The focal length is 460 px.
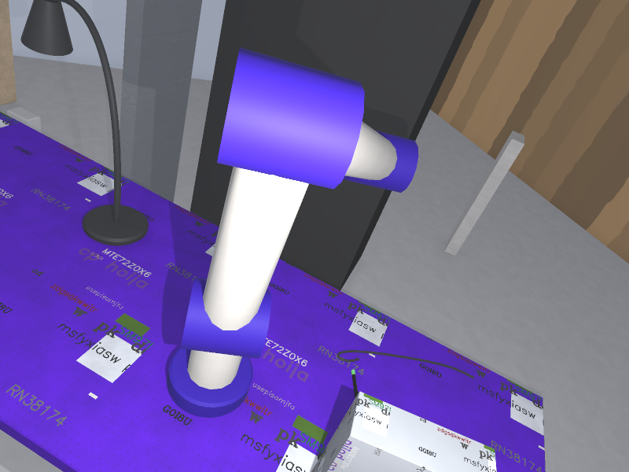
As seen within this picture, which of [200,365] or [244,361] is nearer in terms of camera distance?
[200,365]

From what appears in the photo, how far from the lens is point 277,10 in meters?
1.475

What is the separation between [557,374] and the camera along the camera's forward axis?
2.001 metres

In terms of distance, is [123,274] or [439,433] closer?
[439,433]

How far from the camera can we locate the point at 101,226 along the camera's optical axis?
2.965 feet

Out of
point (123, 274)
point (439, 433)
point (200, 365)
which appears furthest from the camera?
point (123, 274)

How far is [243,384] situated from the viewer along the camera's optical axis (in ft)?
2.294

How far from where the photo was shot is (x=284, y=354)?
0.812 metres

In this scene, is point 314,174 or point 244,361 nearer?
point 314,174

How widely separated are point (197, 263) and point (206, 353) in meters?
0.327

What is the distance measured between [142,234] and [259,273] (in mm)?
508

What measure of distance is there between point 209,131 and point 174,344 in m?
1.197

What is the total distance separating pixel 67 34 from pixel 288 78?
741 mm

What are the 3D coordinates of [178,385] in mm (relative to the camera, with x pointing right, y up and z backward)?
(-199, -217, -666)

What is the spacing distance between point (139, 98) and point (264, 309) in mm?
1129

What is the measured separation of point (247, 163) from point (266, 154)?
0.021m

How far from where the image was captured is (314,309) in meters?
0.923

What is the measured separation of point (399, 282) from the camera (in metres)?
2.187

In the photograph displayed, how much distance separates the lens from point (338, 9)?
1402 mm

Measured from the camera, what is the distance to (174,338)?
770 millimetres

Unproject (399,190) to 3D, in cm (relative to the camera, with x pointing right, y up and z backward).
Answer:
(15.5, 8.2, -82.9)

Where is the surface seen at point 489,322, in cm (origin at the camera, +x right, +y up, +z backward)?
(82.3, -40.9, -214.8)

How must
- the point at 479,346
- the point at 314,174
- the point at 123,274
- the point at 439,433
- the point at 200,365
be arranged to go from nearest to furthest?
1. the point at 314,174
2. the point at 439,433
3. the point at 200,365
4. the point at 123,274
5. the point at 479,346
